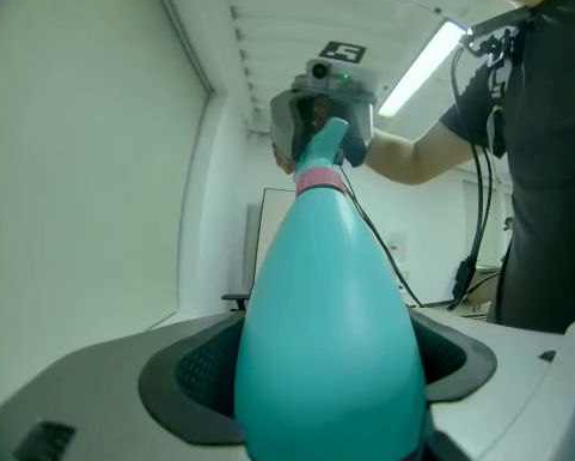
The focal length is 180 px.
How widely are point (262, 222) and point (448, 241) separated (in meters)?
3.146

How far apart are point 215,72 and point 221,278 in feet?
7.428

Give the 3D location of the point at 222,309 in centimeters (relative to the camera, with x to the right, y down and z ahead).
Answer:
(-86.9, 103.6, 228.9)

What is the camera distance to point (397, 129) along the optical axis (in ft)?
7.002

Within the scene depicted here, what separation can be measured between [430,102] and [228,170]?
2.617 m

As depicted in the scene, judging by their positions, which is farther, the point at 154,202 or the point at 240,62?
the point at 240,62

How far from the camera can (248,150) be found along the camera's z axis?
2.666 meters

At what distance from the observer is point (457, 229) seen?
95.16 inches

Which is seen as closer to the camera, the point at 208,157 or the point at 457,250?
the point at 208,157

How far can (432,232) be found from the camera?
242.8cm

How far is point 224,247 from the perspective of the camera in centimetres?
227.7

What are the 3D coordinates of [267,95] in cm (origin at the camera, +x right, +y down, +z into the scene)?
(-32.7, -177.4, 205.7)

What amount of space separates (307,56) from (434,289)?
378.9cm

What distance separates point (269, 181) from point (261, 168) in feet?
0.807

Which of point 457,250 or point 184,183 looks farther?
point 457,250

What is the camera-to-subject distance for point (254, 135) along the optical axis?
8.758 feet

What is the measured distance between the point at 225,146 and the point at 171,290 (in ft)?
5.114

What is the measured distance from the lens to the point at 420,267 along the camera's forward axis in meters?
2.407

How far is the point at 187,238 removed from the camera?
5.392 feet

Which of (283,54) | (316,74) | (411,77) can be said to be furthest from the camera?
(283,54)

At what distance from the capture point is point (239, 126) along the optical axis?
85.90 inches

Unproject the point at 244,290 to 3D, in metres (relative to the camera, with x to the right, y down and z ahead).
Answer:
(-0.634, 0.863, 2.580)

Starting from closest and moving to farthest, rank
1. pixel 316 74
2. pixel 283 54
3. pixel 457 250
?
pixel 316 74 → pixel 283 54 → pixel 457 250
